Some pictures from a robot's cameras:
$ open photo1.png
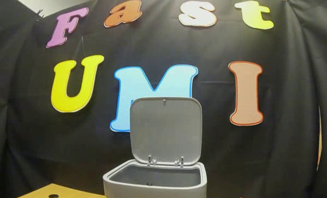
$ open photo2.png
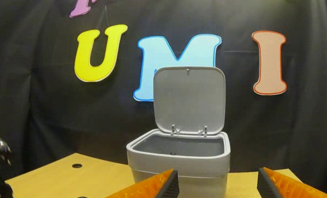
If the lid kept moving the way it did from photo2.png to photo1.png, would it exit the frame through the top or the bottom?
The bottom
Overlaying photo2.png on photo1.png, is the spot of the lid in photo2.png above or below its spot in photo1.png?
Above
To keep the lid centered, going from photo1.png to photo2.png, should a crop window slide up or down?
Up
